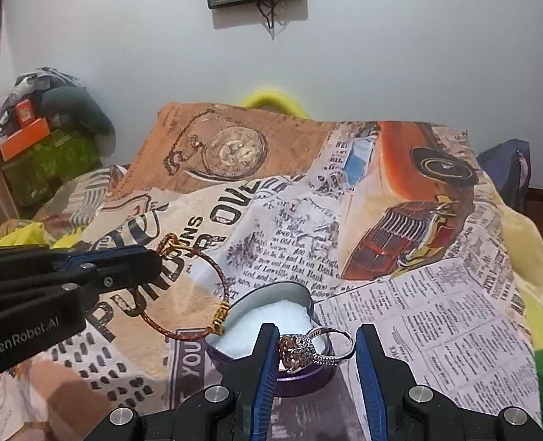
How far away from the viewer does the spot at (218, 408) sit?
6.8 centimeters
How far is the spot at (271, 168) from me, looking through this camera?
59.8 centimeters
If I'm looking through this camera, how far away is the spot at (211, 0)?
110.5 centimeters
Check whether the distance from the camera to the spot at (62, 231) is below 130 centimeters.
yes
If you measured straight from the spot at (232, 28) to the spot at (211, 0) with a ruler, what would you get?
17.7 centimeters
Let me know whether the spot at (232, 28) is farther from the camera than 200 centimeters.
no
